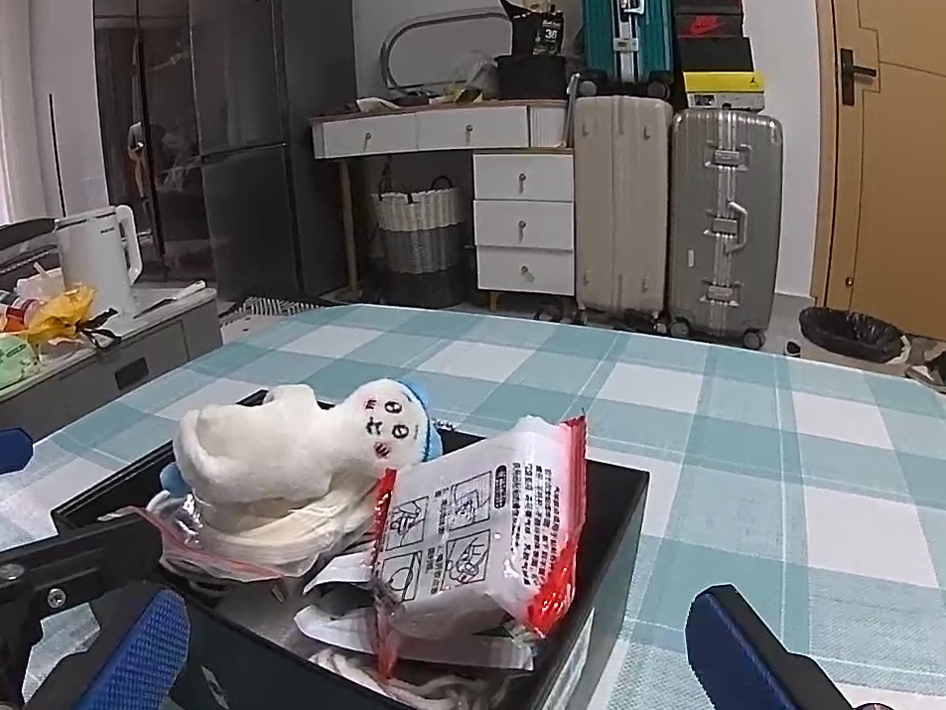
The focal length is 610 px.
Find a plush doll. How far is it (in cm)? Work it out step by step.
Pixel: (285, 448)
Edge pixels: (288, 385), (320, 497)
Size in pixels = √((320 - 288)² + (497 - 385)²) = 116 px
Physical size ≈ 3.7 cm
Depth = focal length · physical size / size in pixels = 610 · 3.7 / 116 = 19.5 cm
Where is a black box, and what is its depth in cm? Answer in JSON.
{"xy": [698, 54], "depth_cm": 150.3}
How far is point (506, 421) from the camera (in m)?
0.399
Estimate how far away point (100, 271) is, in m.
1.026
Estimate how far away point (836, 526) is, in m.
0.269
